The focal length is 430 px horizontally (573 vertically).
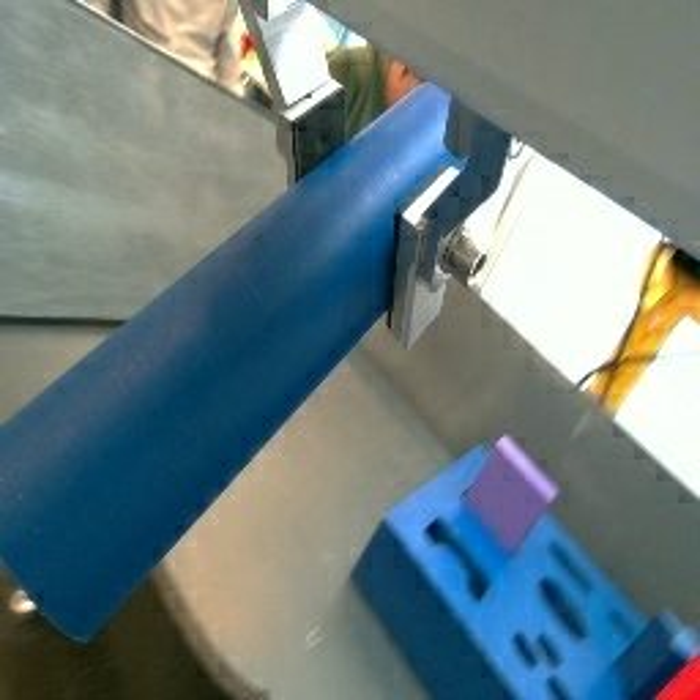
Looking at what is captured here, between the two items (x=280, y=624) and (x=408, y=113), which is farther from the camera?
(x=280, y=624)

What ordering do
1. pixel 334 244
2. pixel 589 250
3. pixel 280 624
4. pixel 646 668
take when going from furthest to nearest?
1. pixel 589 250
2. pixel 646 668
3. pixel 280 624
4. pixel 334 244

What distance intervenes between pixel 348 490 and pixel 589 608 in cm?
22.0

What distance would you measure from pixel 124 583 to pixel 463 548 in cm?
28.1

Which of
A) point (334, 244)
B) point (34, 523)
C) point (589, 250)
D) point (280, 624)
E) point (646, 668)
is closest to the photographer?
point (34, 523)

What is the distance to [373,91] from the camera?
4.934 ft

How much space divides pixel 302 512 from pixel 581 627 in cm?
23.7

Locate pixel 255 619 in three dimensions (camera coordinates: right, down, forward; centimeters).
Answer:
(-5.1, 12.0, 25.1)

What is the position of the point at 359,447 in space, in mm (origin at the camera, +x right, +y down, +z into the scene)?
(18, 76, 443)

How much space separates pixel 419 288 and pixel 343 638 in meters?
0.219

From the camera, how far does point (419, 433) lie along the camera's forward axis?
541mm

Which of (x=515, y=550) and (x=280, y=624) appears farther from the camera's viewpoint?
(x=515, y=550)

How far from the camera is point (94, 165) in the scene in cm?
35.4

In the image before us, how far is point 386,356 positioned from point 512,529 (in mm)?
269

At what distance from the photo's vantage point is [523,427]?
502 mm

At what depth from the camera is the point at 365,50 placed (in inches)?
57.74

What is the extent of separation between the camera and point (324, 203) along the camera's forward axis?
0.114 m

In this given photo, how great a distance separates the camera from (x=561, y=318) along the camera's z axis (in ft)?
4.584

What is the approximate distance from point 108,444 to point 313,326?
0.163 feet

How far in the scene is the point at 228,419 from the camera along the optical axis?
0.325ft

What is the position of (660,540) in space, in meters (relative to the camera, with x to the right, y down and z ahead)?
(0.326, 0.146, 0.432)

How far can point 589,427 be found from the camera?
0.472 meters

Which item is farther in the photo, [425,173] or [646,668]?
[646,668]
